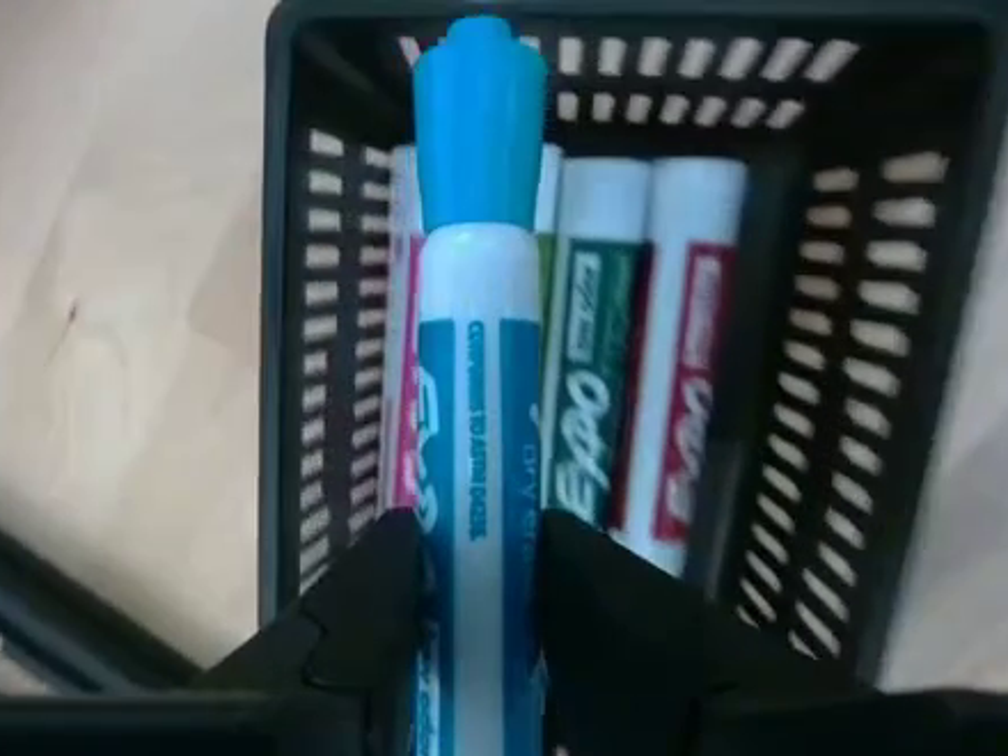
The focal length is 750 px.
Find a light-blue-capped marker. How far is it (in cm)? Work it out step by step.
Position in the image: (479, 76)
Opposite edges: (416, 420), (536, 420)
Size in pixels = 536 - 416 = 120 px
Actual size ≈ 1.6 cm
Distance from the camera = focal length · actual size / size in pixels = 750 · 1.6 / 120 = 10.0 cm
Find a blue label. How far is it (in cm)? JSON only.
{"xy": [518, 331], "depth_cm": 9.8}
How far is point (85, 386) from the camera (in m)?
0.207
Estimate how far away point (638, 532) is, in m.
0.159
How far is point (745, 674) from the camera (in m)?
0.061
